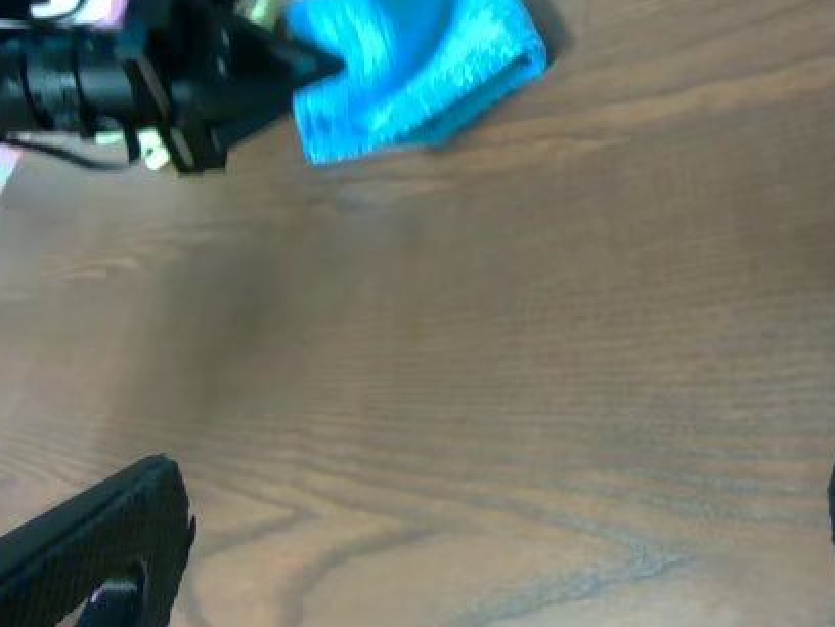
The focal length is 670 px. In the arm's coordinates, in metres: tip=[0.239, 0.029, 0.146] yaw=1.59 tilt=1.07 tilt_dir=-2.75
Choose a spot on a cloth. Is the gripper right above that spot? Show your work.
Cloth: at (428, 29)
Where the gripper would land: (774, 578)
Offset right in the image ≈ -0.122 m
Offset up in the image ≈ 0.281 m
Image right, in the arm's axes = (cos(yaw), sin(yaw)) = (cos(1.59), sin(1.59)) = (-0.019, 1.000)
Image up, in the arm's axes = (-sin(yaw), cos(yaw)) = (-1.000, -0.019)
Move = offset right × image right + offset up × image up = -0.122 × (-0.019, 1.000) + 0.281 × (-1.000, -0.019) = (-0.279, -0.127) m
New position = tip + move = (0.239, 0.029) + (-0.279, -0.127) = (-0.040, -0.098) m
Length of the move = √((-0.279)² + (-0.127)²) = 0.307 m
Lined up (within 0.02 m)? 0.307 ≥ 0.02, so no
